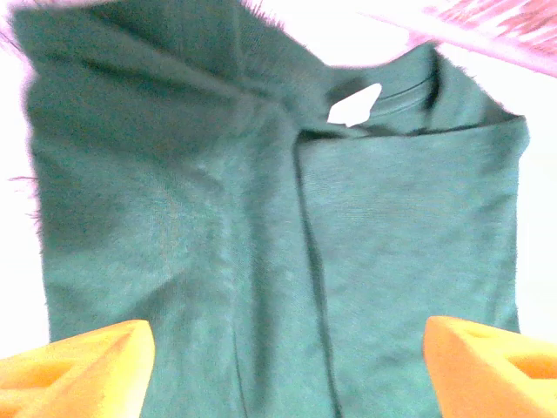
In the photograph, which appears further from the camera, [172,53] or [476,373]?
[172,53]

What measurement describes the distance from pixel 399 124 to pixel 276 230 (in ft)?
0.352

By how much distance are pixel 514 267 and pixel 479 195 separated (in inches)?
2.97

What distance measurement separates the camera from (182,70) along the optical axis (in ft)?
0.471

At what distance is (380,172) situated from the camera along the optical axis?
200 millimetres

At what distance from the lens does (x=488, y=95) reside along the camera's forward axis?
25.8 centimetres

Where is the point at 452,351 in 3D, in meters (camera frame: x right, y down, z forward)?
(0.040, 0.033, 0.079)

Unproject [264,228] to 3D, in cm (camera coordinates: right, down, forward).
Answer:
(-0.8, 0.9, 16.2)

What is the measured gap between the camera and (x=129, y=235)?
0.133m

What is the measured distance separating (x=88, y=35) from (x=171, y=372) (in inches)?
5.38

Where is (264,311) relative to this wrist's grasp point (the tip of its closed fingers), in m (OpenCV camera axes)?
(-0.010, 0.014, 0.067)

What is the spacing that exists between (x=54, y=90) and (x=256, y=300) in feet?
0.384

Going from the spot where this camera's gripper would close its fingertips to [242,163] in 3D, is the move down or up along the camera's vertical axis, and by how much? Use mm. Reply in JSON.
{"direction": "up", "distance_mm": 56}

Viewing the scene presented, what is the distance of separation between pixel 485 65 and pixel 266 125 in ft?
0.660

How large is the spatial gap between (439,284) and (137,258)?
18.9 cm

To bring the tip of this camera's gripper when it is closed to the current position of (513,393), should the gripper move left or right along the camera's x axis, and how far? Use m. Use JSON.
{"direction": "right", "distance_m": 0.039}

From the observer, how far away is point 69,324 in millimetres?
122

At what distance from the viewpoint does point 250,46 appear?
160 mm

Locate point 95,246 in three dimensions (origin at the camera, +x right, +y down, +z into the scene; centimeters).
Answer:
(-7.0, 1.4, 12.7)

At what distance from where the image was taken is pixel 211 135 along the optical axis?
0.150m

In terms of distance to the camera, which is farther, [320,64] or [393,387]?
[393,387]

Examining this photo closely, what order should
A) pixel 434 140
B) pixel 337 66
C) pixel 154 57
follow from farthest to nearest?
pixel 434 140 → pixel 337 66 → pixel 154 57

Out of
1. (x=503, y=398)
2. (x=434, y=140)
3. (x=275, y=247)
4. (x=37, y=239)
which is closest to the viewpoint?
(x=503, y=398)

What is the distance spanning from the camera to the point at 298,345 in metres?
0.170

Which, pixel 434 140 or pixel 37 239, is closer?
pixel 37 239

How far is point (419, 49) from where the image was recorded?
218mm

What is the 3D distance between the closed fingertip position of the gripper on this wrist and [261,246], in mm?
70
